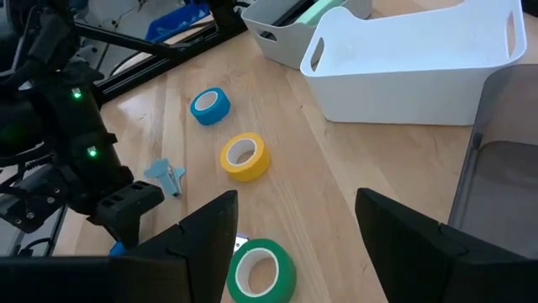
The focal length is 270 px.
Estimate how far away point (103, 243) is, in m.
0.373
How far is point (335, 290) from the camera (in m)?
0.235
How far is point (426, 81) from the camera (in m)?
0.246
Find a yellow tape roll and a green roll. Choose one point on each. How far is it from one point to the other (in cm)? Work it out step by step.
Yellow tape roll: pixel (245, 171), depth: about 32.8 cm
Green roll: pixel (258, 249), depth: about 25.8 cm
Difference in the image plane: about 7.2 cm
Depth difference = 32.8 - 25.8 = 7.0 cm
Distance = sqrt(difference in the image plane^2 + depth difference^2) = sqrt(7.2^2 + 7.0^2) = 10.0 cm
